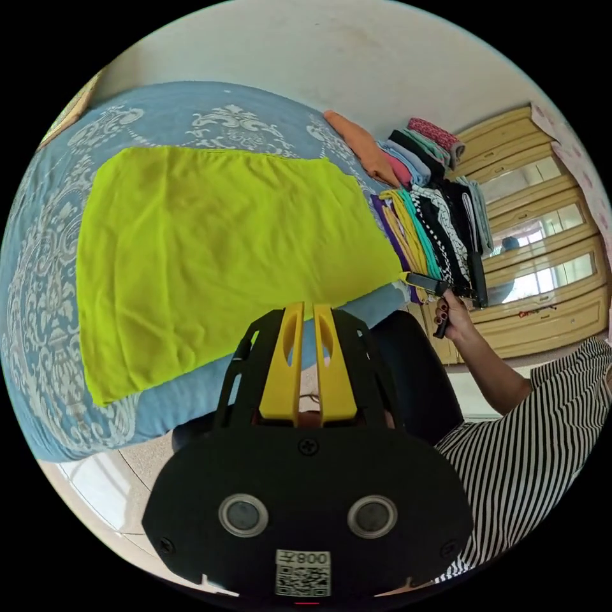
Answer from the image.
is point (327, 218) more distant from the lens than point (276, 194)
Yes.
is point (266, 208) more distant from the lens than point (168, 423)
Yes.
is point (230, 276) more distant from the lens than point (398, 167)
No.
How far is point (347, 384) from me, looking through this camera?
73 millimeters.
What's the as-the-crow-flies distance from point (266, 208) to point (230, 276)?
190 millimeters.
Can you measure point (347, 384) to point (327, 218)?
493 millimeters.
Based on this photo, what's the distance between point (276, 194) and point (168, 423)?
529 millimeters.
